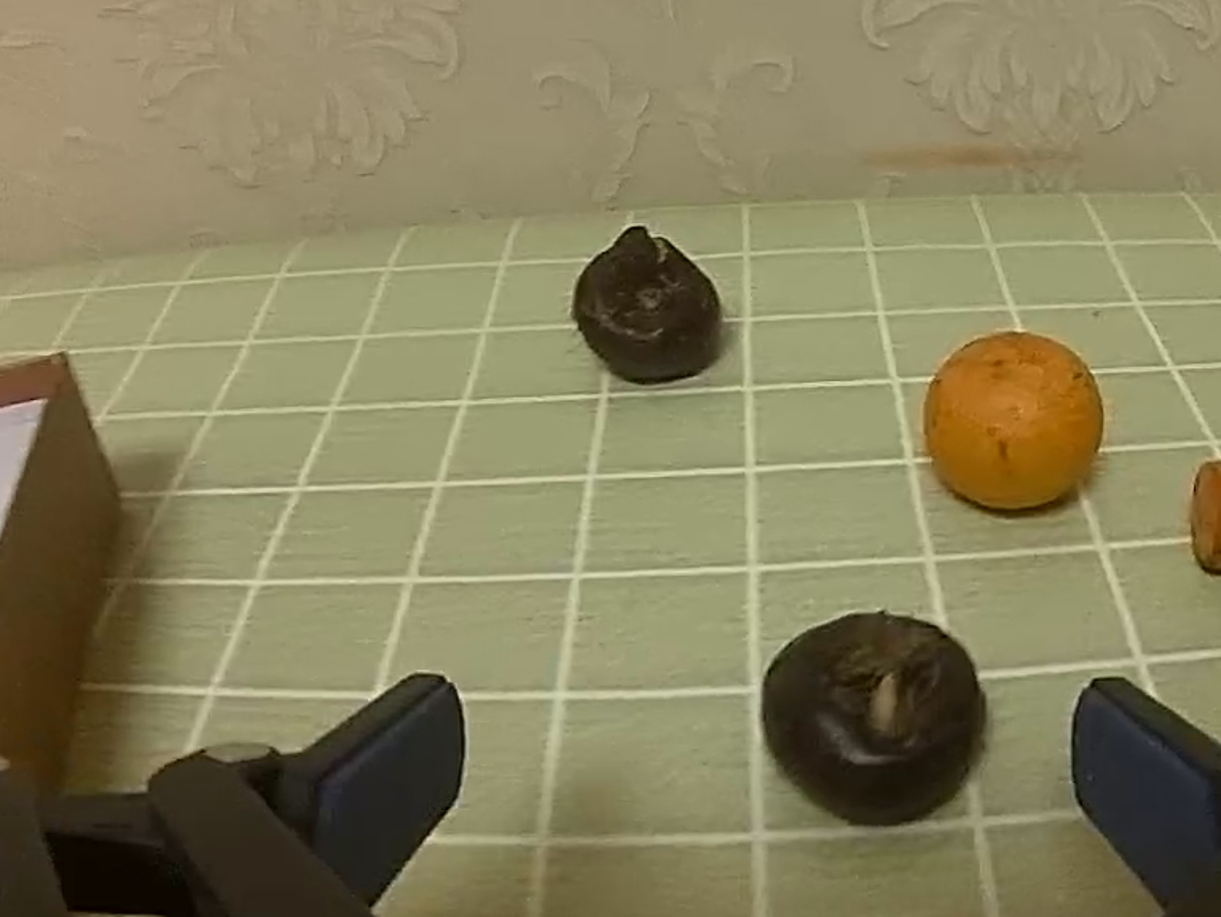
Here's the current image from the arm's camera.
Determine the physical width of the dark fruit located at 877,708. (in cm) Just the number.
3.7

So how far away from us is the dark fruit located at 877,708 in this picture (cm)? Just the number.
18.9

